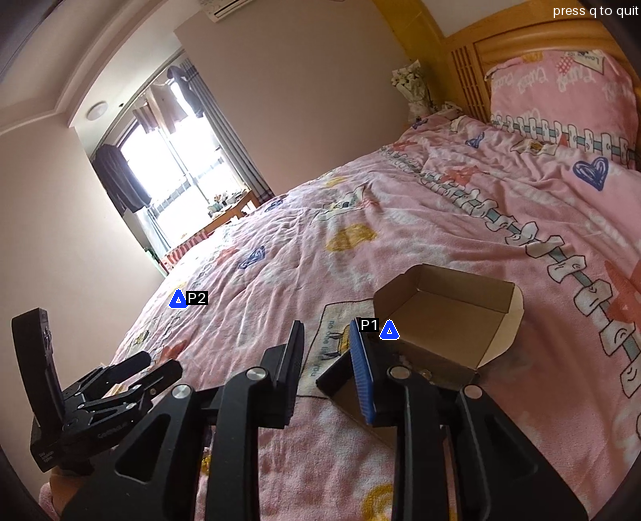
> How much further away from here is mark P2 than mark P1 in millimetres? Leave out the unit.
566
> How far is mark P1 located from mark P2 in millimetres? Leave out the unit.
872
